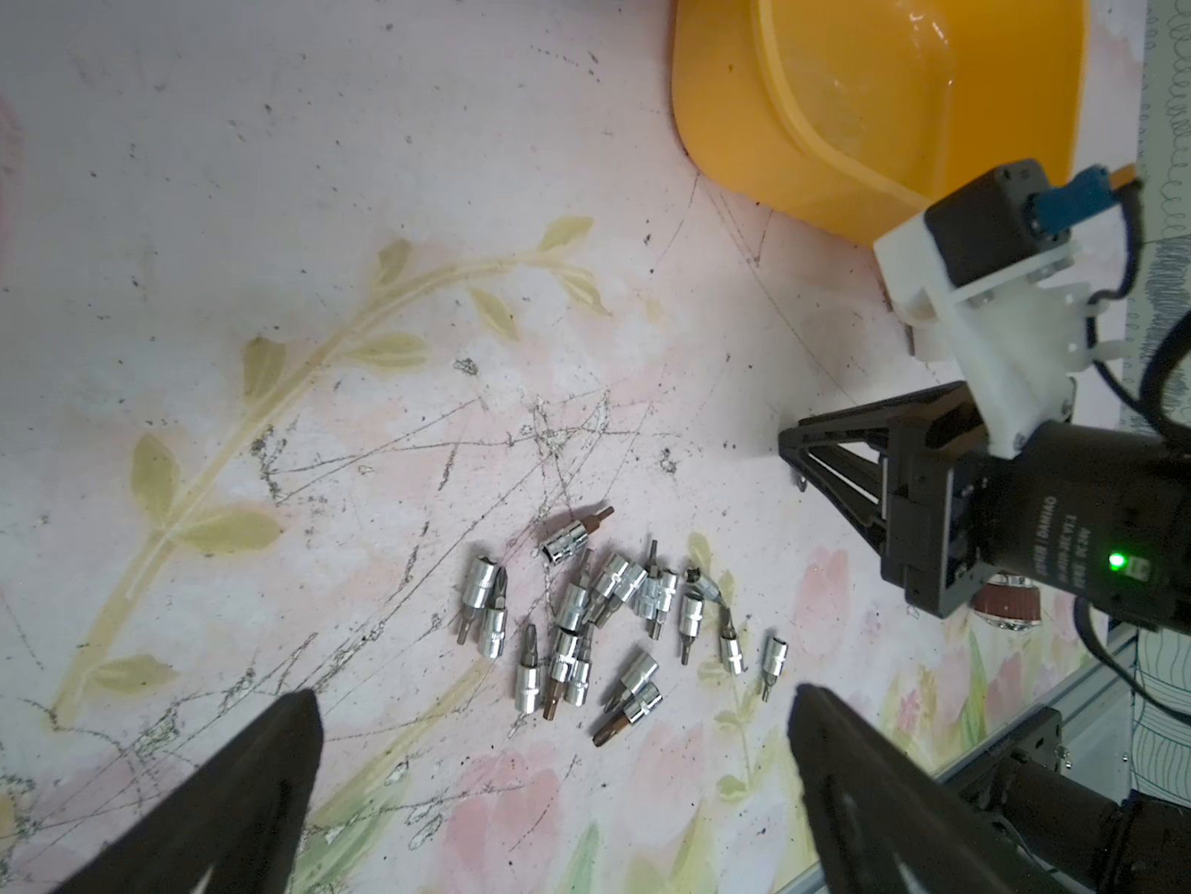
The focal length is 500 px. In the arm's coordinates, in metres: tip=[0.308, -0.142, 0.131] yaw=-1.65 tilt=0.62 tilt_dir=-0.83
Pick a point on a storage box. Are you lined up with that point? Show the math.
Storage box: pixel (855, 99)
Spot straight below the gripper: (426, 564)
Gap right in the picture ≈ 0.241 m
Gap up in the picture ≈ 0.224 m
Picture right, in the arm's axes = (cos(yaw), sin(yaw)) = (cos(-1.65), sin(-1.65)) = (-0.079, -0.997)
Picture up, in the arm's axes = (-sin(yaw), cos(yaw)) = (0.997, -0.079)
Move = gap right × picture right + gap up × picture up = 0.241 × (-0.079, -0.997) + 0.224 × (0.997, -0.079) = (0.204, -0.258) m
Goal = tip + move = (0.308, -0.142) + (0.204, -0.258) = (0.512, -0.400) m
Length of the move = √(0.204² + (-0.258)²) = 0.329 m
Lined up (within 0.02 m)? 0.329 ≥ 0.02, so no
